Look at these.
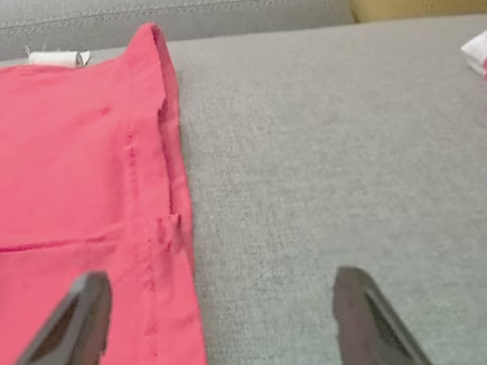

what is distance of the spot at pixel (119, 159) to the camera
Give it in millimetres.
The camera is 213 millimeters from the spot at pixel (119, 159).
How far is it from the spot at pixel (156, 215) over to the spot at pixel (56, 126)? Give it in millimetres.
It comes to 90 millimeters.
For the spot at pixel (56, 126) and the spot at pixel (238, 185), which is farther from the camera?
The more distant is the spot at pixel (56, 126).
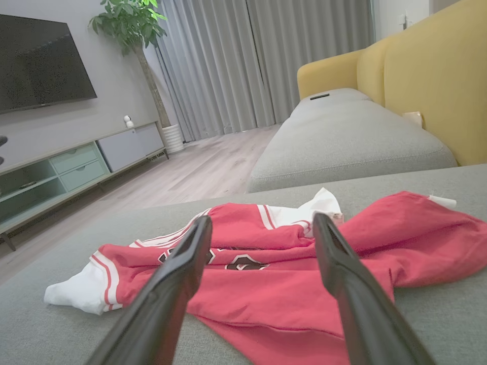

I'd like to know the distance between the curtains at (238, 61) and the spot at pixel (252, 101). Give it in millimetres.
About 581 millimeters, straight-line.
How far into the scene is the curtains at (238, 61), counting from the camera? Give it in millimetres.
Roughly 3775 millimeters from the viewpoint.
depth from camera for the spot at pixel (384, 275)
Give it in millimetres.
Roughly 169 millimeters from the viewpoint.
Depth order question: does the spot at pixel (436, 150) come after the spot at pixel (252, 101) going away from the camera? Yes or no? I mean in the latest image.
no
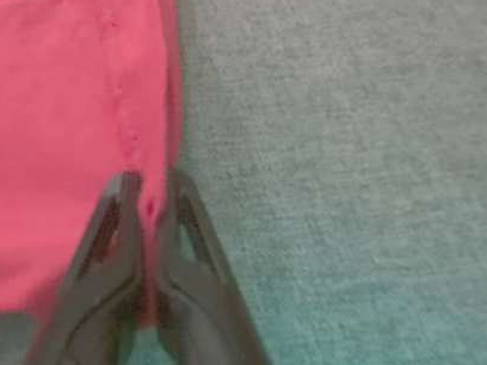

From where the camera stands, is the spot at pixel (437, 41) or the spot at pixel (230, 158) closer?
The spot at pixel (230, 158), it seems.
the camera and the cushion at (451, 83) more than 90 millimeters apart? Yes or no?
yes
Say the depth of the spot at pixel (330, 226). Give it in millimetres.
120 millimeters, roughly.
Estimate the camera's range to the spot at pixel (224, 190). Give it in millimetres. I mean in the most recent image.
Somewhere near 122 millimeters.
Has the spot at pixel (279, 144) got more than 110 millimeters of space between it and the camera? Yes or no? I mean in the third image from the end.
yes
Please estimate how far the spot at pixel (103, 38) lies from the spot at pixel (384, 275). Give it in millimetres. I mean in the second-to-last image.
~3858 millimeters
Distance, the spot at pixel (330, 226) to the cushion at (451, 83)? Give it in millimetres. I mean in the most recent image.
It comes to 49 millimeters.
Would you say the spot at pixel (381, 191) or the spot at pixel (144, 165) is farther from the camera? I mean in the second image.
The spot at pixel (144, 165) is farther.
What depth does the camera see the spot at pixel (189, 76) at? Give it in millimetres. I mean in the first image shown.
Close to 299 millimeters.
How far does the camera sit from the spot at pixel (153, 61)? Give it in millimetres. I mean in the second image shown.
Looks like 3940 millimeters.
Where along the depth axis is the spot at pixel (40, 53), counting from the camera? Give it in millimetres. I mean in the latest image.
It's roughly 133 millimeters from the lens.
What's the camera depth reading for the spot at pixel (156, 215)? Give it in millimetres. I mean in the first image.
About 182 millimeters.
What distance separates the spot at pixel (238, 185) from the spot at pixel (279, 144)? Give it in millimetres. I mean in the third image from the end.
It's about 34 millimeters.
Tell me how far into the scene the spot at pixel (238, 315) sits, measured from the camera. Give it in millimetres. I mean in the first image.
157 millimeters from the camera.
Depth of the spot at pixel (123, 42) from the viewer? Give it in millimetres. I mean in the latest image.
Roughly 132 millimeters.
